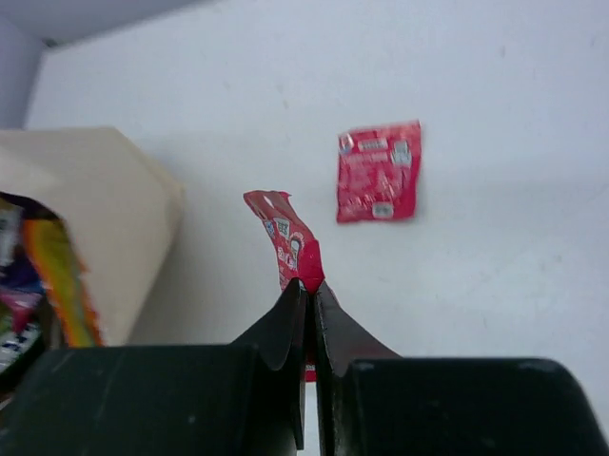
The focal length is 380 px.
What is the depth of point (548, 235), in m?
0.330
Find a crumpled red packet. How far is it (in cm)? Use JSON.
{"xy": [290, 242], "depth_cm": 15.0}
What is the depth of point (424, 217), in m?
0.379
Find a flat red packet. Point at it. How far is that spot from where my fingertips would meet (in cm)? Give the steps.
Where the fingertips would meet: at (308, 279), depth: about 14.9 cm
Flat red packet: at (379, 173), depth: about 40.5 cm
Forward = object depth - fingertip depth = 40.5 - 14.9 = 25.6 cm
Right of the fingertips: about 7.4 cm
Down from the fingertips: about -8.3 cm
Total distance = sqrt(forward^2 + right^2 + down^2) = sqrt(25.6^2 + 7.4^2 + (-8.3)^2) = 27.9 cm
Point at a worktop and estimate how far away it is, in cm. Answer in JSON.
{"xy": [495, 95], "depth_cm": 38.3}
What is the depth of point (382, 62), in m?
0.449
